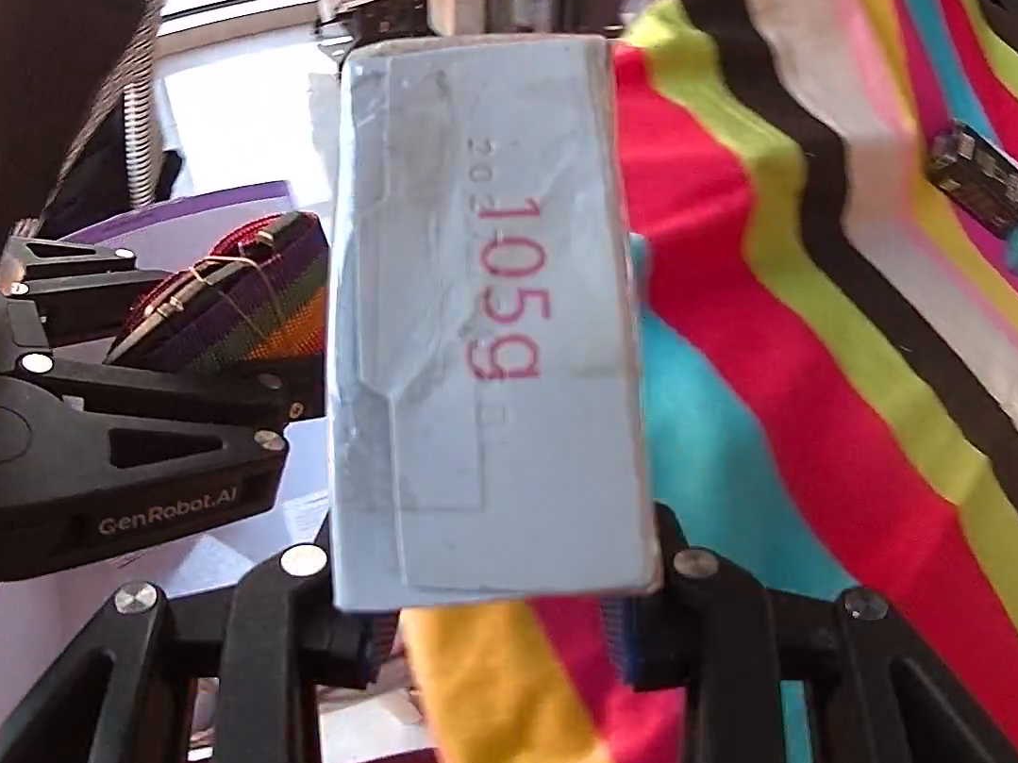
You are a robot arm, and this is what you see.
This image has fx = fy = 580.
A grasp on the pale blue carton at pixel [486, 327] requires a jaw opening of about 41 millimetres.
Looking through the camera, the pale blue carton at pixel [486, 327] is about 74 millimetres away.
